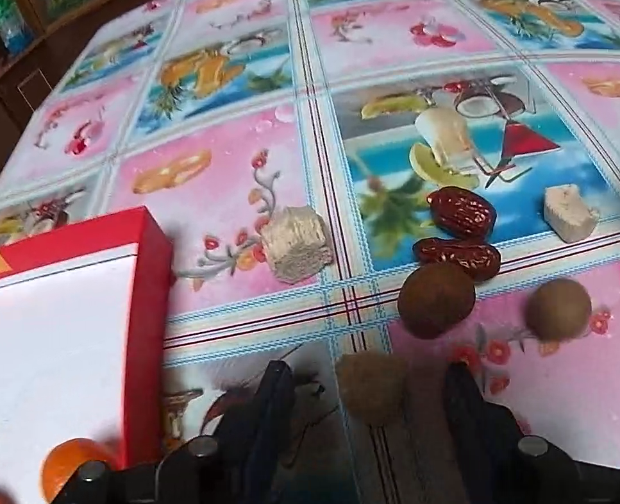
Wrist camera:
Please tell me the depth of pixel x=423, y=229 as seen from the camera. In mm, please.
approx. 161 millimetres
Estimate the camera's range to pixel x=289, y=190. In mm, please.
approx. 191 millimetres
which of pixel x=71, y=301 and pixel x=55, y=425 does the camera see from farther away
pixel x=71, y=301
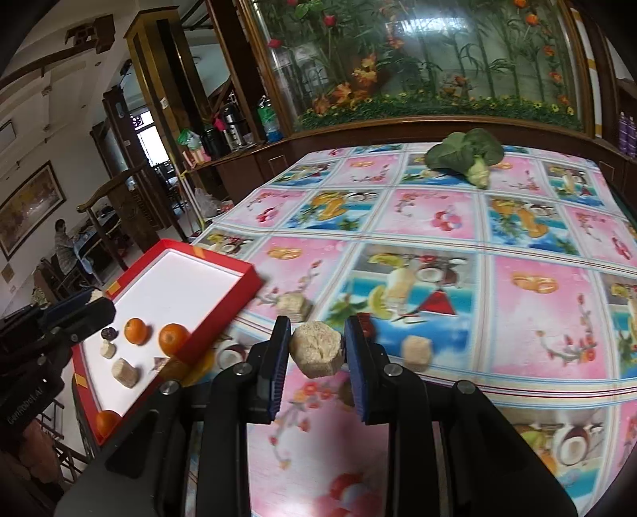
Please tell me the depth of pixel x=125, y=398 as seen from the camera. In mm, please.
approx. 174 millimetres
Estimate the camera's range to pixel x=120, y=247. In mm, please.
approx. 3083 millimetres
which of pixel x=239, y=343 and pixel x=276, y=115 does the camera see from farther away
pixel x=276, y=115
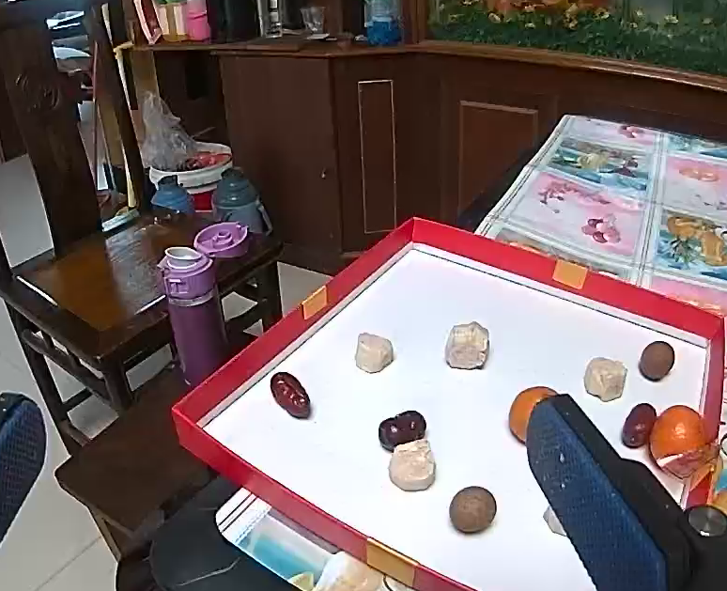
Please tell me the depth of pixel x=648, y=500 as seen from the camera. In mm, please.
approx. 81 millimetres
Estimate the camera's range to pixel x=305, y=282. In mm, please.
approx. 1871 millimetres
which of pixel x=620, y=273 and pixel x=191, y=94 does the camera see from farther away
pixel x=191, y=94
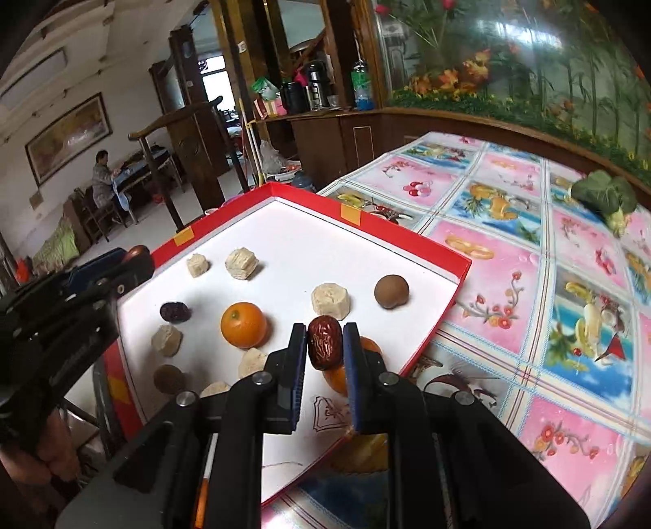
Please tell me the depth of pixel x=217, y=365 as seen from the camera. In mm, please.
approx. 161 millimetres
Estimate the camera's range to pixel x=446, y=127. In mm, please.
approx. 1001 millimetres
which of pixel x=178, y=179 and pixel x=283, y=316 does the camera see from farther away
pixel x=178, y=179
